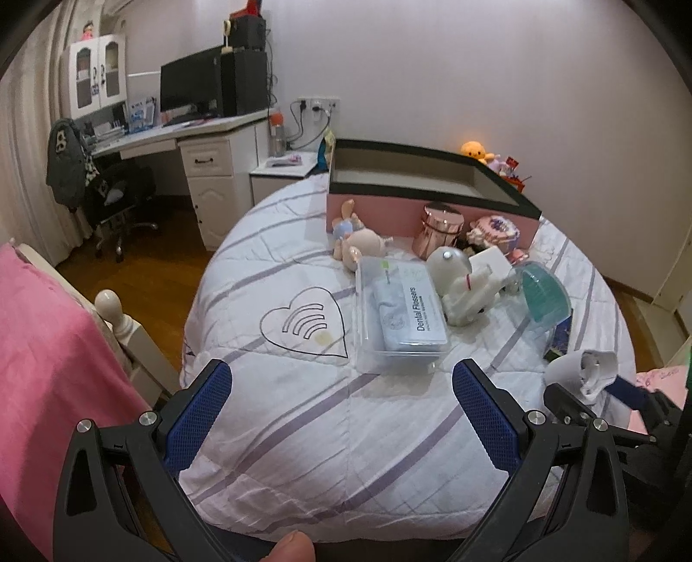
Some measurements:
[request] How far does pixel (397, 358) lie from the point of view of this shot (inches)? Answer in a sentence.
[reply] In this image, the depth of pixel (397, 358) is roughly 6.3 in.
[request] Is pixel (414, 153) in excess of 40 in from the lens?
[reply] no
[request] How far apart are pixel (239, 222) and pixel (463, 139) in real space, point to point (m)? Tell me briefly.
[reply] Straight-line distance, pixel (239, 222) to pixel (463, 139): 1.412 m.
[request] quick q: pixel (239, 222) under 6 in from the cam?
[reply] no
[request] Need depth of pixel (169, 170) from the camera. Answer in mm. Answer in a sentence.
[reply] In camera coordinates, pixel (169, 170) has a depth of 1693 mm.
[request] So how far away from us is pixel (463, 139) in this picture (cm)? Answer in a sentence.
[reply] Measured from the camera, pixel (463, 139) is 120.8 cm away.
